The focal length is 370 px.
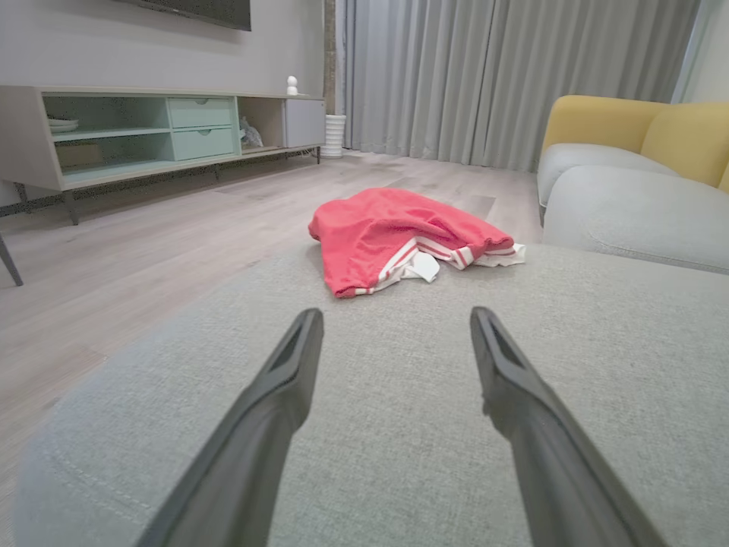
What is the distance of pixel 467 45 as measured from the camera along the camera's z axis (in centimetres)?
336.7

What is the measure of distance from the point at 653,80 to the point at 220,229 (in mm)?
3579

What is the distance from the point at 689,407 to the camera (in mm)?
204

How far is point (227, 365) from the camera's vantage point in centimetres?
25.5

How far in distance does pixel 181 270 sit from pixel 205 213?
2.038ft

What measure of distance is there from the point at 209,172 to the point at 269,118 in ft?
1.830

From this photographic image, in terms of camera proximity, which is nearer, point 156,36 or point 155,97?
point 155,97

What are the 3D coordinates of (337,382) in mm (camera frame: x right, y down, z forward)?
(-17, 70, 237)

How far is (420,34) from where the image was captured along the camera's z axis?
11.455ft

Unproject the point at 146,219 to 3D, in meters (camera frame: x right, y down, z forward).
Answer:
(-0.941, -0.234, 1.675)

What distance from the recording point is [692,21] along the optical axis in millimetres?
2679

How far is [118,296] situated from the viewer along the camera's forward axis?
107.3 cm

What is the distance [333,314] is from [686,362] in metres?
0.262

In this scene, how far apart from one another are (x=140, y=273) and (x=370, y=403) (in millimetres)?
1224

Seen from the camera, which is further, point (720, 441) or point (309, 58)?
point (309, 58)

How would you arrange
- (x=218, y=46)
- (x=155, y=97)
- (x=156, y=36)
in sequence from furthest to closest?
(x=218, y=46)
(x=156, y=36)
(x=155, y=97)

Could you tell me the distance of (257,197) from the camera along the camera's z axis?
6.912ft

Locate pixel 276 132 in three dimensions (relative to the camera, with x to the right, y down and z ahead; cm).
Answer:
(-60.7, -98.4, 268.1)

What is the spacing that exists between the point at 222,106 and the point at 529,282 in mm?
2186

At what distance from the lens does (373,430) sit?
20.5 centimetres

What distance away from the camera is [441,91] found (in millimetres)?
3583

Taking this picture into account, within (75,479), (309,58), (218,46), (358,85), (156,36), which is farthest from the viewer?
(358,85)

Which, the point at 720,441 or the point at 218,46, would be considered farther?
the point at 218,46
